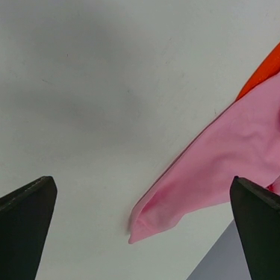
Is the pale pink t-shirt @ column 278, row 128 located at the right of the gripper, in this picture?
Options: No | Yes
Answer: Yes
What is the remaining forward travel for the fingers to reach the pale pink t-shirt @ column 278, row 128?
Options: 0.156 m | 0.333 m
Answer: 0.156 m
